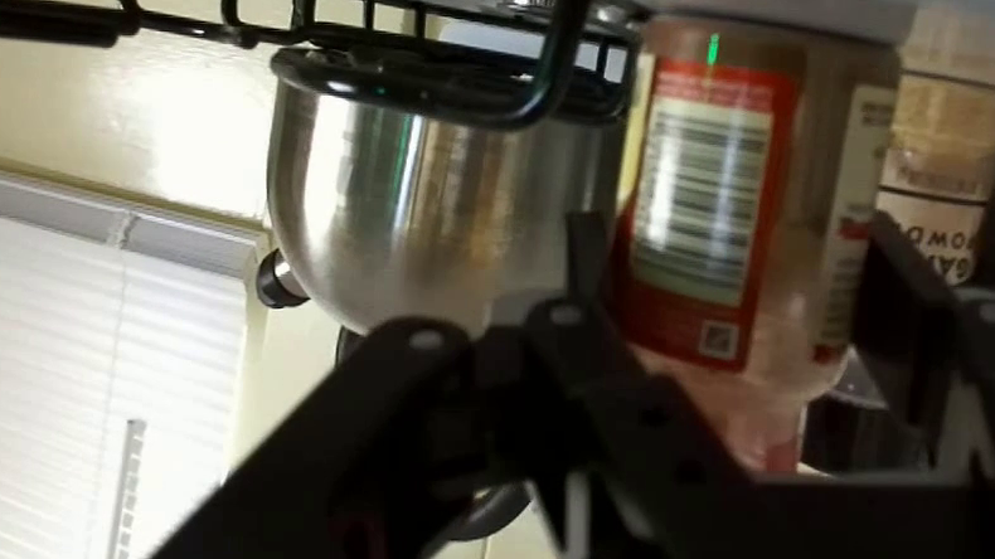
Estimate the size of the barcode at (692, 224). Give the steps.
Physical size ≈ 3.0 cm
Edges: (681, 293), (713, 106)
Apparent size = √((713 − 681)² + (293 − 106)²) = 190 px
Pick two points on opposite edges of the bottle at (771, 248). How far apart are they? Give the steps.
Physical size ≈ 3.9 cm
Edges: (617, 224), (861, 263)
Apparent size = √((861 − 617)² + (263 − 224)²) = 247 px
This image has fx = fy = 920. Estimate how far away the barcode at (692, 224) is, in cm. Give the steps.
Distance from the camera = focal length × physical size ÷ apparent size = 920 × 3.0 ÷ 190 = 14.5 cm
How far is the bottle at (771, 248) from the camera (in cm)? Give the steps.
Distance from the camera = focal length × physical size ÷ apparent size = 920 × 3.9 ÷ 247 = 14.5 cm
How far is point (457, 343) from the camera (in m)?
0.116
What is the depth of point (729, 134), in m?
0.143
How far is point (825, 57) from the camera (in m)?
0.138
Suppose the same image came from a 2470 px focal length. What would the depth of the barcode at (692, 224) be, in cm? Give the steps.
Distance from the camera = focal length × physical size ÷ apparent size = 2470 × 3.0 ÷ 190 = 39.0 cm
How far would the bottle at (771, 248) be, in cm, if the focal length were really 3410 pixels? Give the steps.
Distance from the camera = focal length × physical size ÷ apparent size = 3410 × 3.9 ÷ 247 = 53.8 cm
